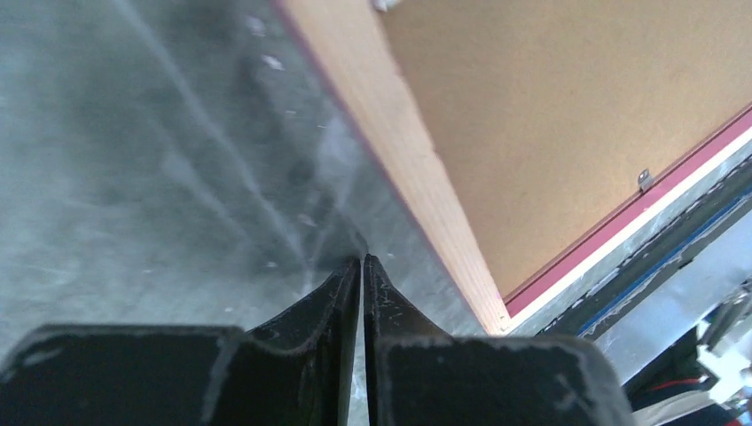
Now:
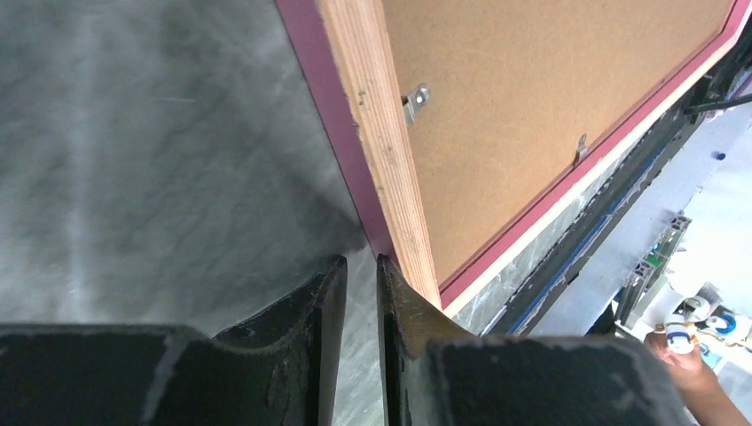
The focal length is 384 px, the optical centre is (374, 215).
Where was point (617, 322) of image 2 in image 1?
[702, 347]
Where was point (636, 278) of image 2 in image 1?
[741, 294]
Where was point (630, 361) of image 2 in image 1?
on the gripper
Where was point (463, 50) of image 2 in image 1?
out of view
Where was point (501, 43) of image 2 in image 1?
out of view
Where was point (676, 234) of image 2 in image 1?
out of view
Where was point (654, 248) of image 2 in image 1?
out of view
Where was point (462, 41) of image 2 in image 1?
out of view
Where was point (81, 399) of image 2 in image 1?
on the gripper
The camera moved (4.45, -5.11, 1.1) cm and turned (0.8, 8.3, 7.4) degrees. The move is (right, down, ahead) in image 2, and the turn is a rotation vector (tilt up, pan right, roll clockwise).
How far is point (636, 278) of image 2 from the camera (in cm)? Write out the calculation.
Same point in image 1: (741, 294)
Lens distortion: small
With the camera's turn undone = (741, 294) rotated by (-0.8, -8.3, -7.4) degrees = (654, 251)
Parallax in y = 251 - 278 = -27 px
Pixels from centre = 251 - 215 = 36 px
Depth = (focal length * move down - pixels from centre * move ahead) / parallax = (384 * (-5.11) - 36 * 1.1) / (-27) = (-1962.24 - 39.6) / (-27) = -2001.84 / (-27) = 74.1 cm
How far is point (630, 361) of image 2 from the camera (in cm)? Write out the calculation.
Same point in image 1: it moves with the camera, so can't triangulate
Depth ≈ 3.2 cm
